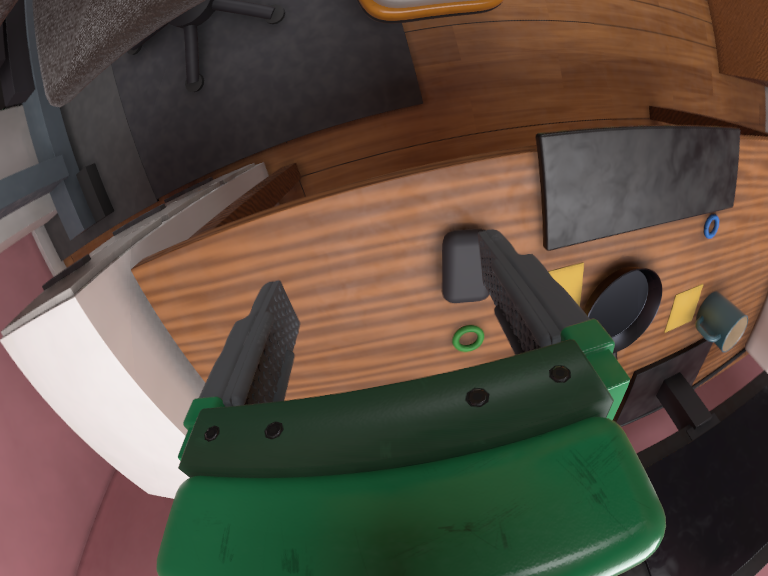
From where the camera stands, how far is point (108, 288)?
33.8 cm

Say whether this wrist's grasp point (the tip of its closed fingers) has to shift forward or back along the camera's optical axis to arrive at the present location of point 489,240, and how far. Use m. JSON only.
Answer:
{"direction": "back", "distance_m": 0.021}

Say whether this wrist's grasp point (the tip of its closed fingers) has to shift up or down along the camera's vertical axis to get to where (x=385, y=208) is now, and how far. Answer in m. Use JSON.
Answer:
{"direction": "up", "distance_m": 0.080}

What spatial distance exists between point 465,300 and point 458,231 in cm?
8.2

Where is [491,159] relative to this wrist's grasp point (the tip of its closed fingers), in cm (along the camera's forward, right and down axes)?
(15.4, 11.3, -13.1)

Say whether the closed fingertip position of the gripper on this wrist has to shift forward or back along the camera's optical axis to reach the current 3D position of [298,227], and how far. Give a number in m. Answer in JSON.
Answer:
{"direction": "forward", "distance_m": 0.189}

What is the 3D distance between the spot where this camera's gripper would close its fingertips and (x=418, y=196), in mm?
201

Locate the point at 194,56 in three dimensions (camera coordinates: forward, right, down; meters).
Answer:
(0.739, -0.621, -0.759)

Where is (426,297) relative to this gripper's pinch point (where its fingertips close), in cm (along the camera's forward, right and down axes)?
(24.1, 5.3, 1.5)

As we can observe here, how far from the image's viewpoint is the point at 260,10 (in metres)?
0.686

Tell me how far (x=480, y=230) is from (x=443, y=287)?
0.255 ft

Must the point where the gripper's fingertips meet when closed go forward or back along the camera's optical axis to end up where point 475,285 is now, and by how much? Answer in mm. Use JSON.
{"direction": "forward", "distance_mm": 199}

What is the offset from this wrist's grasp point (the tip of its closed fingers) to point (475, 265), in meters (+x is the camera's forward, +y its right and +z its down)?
(0.186, 0.099, -0.021)

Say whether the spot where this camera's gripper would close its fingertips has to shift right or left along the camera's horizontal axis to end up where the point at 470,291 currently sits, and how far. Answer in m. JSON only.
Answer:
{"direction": "right", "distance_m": 0.098}

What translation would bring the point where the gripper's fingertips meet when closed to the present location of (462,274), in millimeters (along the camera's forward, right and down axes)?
(191, 86, -11)

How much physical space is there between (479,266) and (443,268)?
1.58 inches

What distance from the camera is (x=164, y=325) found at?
40.9cm

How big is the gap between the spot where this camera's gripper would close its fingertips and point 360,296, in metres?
0.240

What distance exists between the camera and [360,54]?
0.827 meters

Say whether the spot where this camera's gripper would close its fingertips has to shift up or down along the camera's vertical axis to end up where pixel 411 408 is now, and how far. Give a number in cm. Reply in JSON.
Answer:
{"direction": "down", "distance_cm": 2.7}
